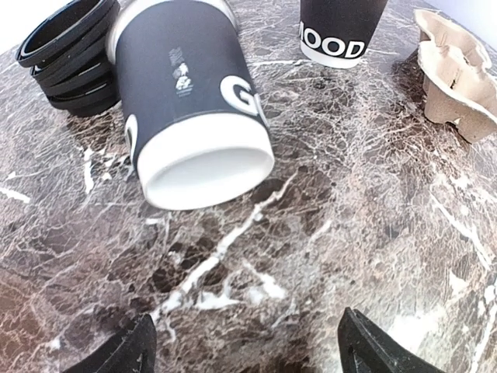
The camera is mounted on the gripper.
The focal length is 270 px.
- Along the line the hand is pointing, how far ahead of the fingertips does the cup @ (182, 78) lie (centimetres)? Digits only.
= 4.9
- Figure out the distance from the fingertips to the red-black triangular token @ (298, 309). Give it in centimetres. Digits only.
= not in view
